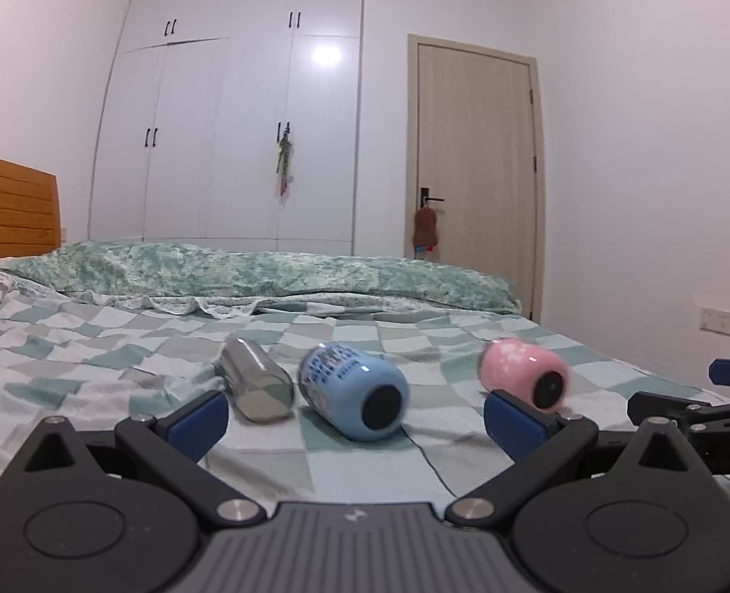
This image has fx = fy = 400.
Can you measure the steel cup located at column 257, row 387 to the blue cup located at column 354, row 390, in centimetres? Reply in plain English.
The blue cup located at column 354, row 390 lies at a distance from the steel cup located at column 257, row 387 of about 11 centimetres.
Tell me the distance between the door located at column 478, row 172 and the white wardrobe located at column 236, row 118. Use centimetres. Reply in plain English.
The direct distance between the door located at column 478, row 172 and the white wardrobe located at column 236, row 118 works out to 149 centimetres.
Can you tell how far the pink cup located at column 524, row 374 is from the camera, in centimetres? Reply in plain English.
The range from the camera to the pink cup located at column 524, row 374 is 41 centimetres.
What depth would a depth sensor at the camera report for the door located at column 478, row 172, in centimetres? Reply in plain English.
From where the picture was taken, the door located at column 478, row 172 is about 231 centimetres away.
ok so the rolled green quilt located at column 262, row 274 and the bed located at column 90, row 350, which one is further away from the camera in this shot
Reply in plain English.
Of the rolled green quilt located at column 262, row 274 and the bed located at column 90, row 350, the one sitting further away is the rolled green quilt.
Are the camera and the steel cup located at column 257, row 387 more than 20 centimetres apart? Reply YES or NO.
YES
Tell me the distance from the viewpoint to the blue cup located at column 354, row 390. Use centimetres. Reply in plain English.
Looking through the camera, the blue cup located at column 354, row 390 is about 35 centimetres away.
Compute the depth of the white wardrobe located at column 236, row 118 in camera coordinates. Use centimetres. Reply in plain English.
The camera's distance to the white wardrobe located at column 236, row 118 comes out to 213 centimetres.
